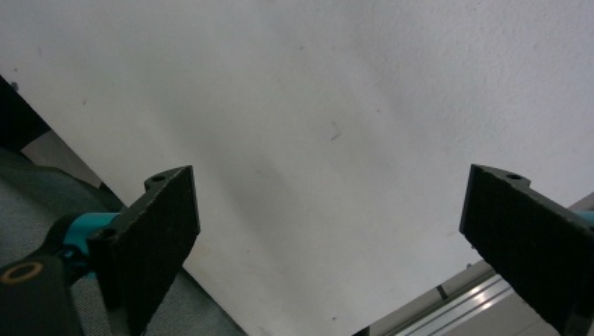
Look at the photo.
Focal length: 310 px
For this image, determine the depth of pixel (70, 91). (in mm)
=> That's 123 millimetres.
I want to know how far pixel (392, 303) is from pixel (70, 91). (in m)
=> Somewhere around 0.183 metres.
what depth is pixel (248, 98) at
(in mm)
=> Approximately 131 millimetres.
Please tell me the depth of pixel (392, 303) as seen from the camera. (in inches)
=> Its depth is about 6.5 inches.
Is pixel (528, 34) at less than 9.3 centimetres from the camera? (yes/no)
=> No.
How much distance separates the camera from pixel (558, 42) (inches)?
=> Somewhere near 5.5 inches.
